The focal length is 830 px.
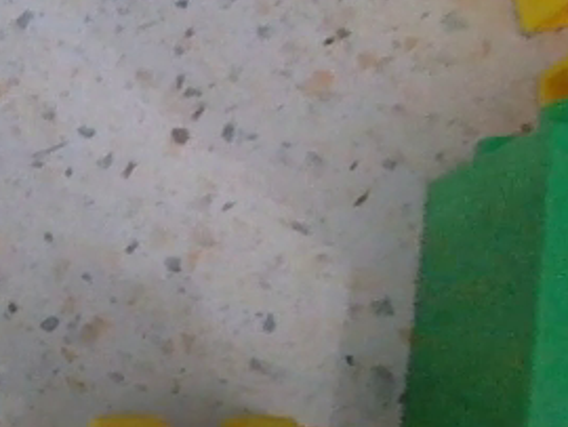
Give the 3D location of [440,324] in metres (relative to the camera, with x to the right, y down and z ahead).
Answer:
(0.019, 0.014, 0.105)

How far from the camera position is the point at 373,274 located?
0.373 feet

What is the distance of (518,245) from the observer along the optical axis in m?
0.090

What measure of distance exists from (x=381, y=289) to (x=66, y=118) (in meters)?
0.048

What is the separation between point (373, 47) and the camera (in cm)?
11.9

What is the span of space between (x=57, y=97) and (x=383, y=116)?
45 millimetres

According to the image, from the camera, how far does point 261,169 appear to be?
0.113m

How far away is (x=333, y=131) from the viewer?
116mm

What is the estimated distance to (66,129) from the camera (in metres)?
0.108

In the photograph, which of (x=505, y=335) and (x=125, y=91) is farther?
(x=125, y=91)

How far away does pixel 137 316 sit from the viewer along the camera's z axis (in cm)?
10.6

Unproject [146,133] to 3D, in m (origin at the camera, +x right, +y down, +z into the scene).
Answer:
(-0.019, -0.011, 0.110)

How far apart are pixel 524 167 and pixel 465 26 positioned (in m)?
0.038

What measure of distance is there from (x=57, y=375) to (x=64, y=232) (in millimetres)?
19

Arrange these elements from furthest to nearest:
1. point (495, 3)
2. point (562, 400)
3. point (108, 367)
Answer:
point (495, 3) > point (108, 367) > point (562, 400)

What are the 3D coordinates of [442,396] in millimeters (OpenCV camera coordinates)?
(19, 22, 101)

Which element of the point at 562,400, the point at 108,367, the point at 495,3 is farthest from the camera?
the point at 495,3

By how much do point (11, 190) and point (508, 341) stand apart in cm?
6.3

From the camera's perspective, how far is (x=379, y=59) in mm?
119

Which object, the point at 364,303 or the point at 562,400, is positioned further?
the point at 364,303

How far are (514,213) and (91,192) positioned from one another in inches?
2.04

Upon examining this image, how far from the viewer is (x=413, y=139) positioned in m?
0.118
